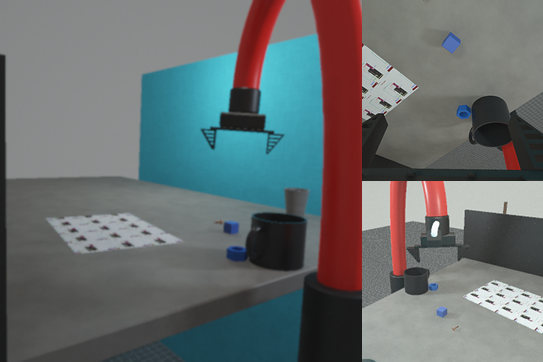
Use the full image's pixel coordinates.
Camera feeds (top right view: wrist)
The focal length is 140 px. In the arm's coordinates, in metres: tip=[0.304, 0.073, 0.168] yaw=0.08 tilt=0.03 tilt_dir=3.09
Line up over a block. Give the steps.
Block: pixel (451, 43)
Where the gripper would land: (456, 45)
Offset right in the image ≈ -0.009 m
Offset up in the image ≈ 0.012 m
Image right, in the arm's axes = (cos(yaw), sin(yaw)) = (cos(0.08), sin(0.08)) = (0.997, 0.080)
Image up, in the arm's axes = (-sin(yaw), cos(yaw)) = (-0.080, 0.997)
Move = offset right * image right + offset up * image up = -0.009 * (0.997, 0.080) + 0.012 * (-0.080, 0.997) = (-0.010, 0.011) m
Goal = tip + move = (0.304, 0.073) + (-0.010, 0.011) = (0.294, 0.084) m
Distance to move = sqrt((-0.010)^2 + 0.011^2) = 0.015 m
Lined up to begin with (within 0.02 m)? 0.015 < 0.02, so yes
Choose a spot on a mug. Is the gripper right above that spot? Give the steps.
Mug: pixel (487, 114)
Where the gripper would land: (456, 45)
Offset right in the image ≈ 0.067 m
Offset up in the image ≈ -0.126 m
Image right, in the arm's axes = (cos(yaw), sin(yaw)) = (cos(0.08), sin(0.08)) = (0.997, 0.080)
Image up, in the arm's axes = (-sin(yaw), cos(yaw)) = (-0.080, 0.997)
Move = offset right * image right + offset up * image up = 0.067 * (0.997, 0.080) + (-0.126) * (-0.080, 0.997) = (0.077, -0.120) m
Goal = tip + move = (0.304, 0.073) + (0.077, -0.120) = (0.381, -0.047) m
Distance to move = sqrt(0.077^2 + (-0.120)^2) = 0.143 m
Lined up (within 0.02 m)? 0.143 >= 0.02, so no
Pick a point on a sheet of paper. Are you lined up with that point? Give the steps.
Sheet of paper: pixel (367, 79)
Where the gripper would land: (456, 45)
Offset right in the image ≈ -0.206 m
Offset up in the image ≈ -0.088 m
Image right, in the arm's axes = (cos(yaw), sin(yaw)) = (cos(0.08), sin(0.08)) = (0.997, 0.080)
Image up, in the arm's axes = (-sin(yaw), cos(yaw)) = (-0.080, 0.997)
Move = offset right * image right + offset up * image up = -0.206 * (0.997, 0.080) + (-0.088) * (-0.080, 0.997) = (-0.198, -0.104) m
Goal = tip + move = (0.304, 0.073) + (-0.198, -0.104) = (0.106, -0.031) m
Distance to move = sqrt((-0.198)^2 + (-0.104)^2) = 0.224 m
Lined up (within 0.02 m)? 0.224 >= 0.02, so no
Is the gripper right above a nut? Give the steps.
Nut: pixel (463, 114)
Where the gripper would land: (456, 45)
Offset right in the image ≈ 0.019 m
Offset up in the image ≈ -0.183 m
Image right, in the arm's axes = (cos(yaw), sin(yaw)) = (cos(0.08), sin(0.08)) = (0.997, 0.080)
Image up, in the arm's axes = (-sin(yaw), cos(yaw)) = (-0.080, 0.997)
Move = offset right * image right + offset up * image up = 0.019 * (0.997, 0.080) + (-0.183) * (-0.080, 0.997) = (0.034, -0.181) m
Goal = tip + move = (0.304, 0.073) + (0.034, -0.181) = (0.338, -0.108) m
Distance to move = sqrt(0.034^2 + (-0.181)^2) = 0.184 m
Lined up (within 0.02 m)? 0.184 >= 0.02, so no
